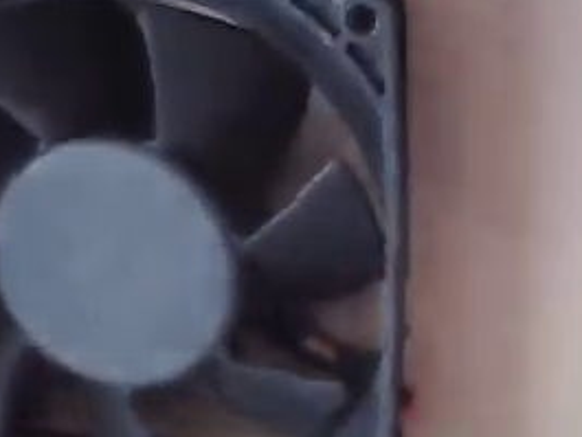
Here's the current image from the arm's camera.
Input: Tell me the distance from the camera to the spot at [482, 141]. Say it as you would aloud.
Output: Eight inches
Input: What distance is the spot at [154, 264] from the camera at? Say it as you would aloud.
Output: Eight inches
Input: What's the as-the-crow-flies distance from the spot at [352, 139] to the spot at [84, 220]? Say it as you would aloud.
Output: Two inches
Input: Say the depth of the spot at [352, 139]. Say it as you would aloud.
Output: Eight inches
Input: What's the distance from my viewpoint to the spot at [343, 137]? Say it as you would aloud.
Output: Eight inches
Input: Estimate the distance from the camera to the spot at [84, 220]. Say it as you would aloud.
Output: Eight inches
